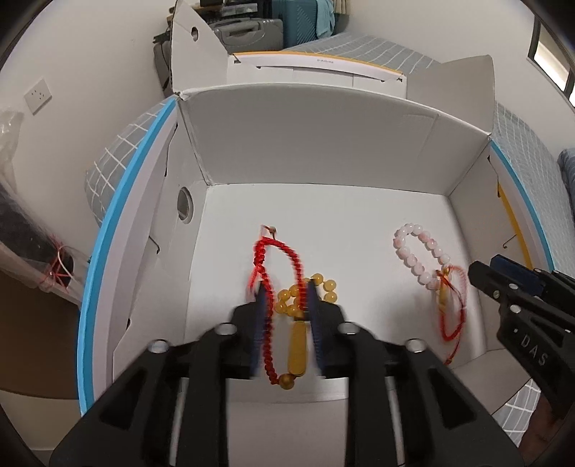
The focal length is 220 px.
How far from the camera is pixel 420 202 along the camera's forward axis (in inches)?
9.64

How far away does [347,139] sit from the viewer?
0.192 metres

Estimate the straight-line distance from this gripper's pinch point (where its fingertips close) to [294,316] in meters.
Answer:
0.056

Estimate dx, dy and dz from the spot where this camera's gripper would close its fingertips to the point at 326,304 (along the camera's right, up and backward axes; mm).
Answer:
(19, 3, 34)

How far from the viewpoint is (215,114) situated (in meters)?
0.163

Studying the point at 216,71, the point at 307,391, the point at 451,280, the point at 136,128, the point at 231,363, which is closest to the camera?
the point at 231,363

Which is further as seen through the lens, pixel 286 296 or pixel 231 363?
pixel 286 296

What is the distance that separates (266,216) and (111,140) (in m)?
0.782

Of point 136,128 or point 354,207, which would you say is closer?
point 354,207

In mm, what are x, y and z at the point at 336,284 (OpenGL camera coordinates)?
(46, -44, -194)

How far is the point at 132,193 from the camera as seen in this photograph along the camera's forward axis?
10.1cm

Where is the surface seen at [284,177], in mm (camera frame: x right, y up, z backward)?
(-2, 64, -240)

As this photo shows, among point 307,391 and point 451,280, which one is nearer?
point 307,391

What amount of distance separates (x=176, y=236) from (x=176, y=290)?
0.045m

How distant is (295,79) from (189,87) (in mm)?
234

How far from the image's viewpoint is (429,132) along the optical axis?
0.560 feet

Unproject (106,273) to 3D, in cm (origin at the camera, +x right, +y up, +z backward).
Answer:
(-8.7, -1.8, -8.0)

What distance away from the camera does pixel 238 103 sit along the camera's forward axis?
157mm

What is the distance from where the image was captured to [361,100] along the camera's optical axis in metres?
0.153

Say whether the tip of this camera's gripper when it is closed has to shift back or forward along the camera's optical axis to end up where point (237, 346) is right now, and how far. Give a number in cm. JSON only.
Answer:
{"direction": "back", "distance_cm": 5.7}

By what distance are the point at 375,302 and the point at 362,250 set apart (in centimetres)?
5.3

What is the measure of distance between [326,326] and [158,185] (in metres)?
0.136

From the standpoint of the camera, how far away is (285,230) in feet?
0.719

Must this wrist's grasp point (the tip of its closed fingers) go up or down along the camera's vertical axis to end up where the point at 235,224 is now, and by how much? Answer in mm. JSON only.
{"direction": "up", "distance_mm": 47}

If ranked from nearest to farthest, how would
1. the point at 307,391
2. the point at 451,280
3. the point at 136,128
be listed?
the point at 307,391 < the point at 451,280 < the point at 136,128

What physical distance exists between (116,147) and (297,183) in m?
0.339

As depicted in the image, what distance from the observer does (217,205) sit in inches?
9.12
